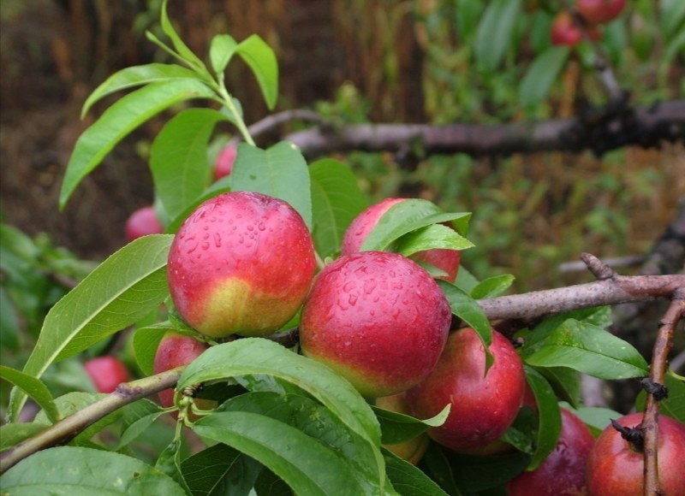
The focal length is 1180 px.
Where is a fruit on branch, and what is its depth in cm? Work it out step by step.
Location: (375, 321)
Edge pixels: (312, 292), (440, 351)
Apparent size = sqrt((440 - 312)^2 + (351 - 292)^2) = 141 px
True size ≈ 6.0 cm
Depth = focal length * true size / apparent size = 1180 * 6.0 / 141 = 50.2 cm
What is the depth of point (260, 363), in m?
0.451
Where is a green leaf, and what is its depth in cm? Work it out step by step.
Location: (288, 372)
Edge pixels: (205, 351), (375, 416)
Apparent size = sqrt((375 - 205)^2 + (416 - 351)^2) = 182 px
True size ≈ 7.0 cm
Depth = focal length * true size / apparent size = 1180 * 7.0 / 182 = 45.4 cm
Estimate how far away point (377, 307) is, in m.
0.496
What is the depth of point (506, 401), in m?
0.537
